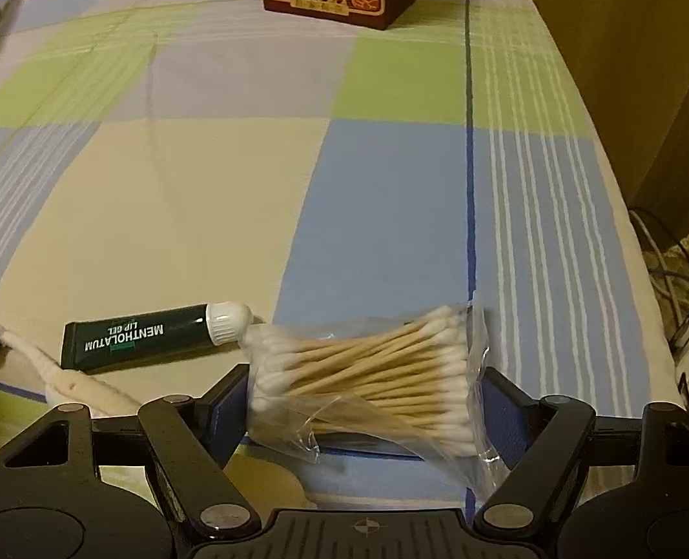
> how far away is the surface at column 496, row 260 from the camera in this shot
I need it in centimeters. Leave out the unit.
19
> Give me the direct distance from the surface at column 297, row 201 to the surface at column 500, row 51. I need it in centimeters. Leave out the unit.
19
> does the surface at column 500, row 51 sit further than 57 cm away from the lens
Reply YES or NO.
NO
> How far away does the surface at column 297, row 201 sit from the point where this was shot, in centimeters? Leave out the unit.
22
> As seen in the photo, which lies farther from the camera: the surface at column 329, row 64 or the surface at column 241, row 195?
surface at column 329, row 64
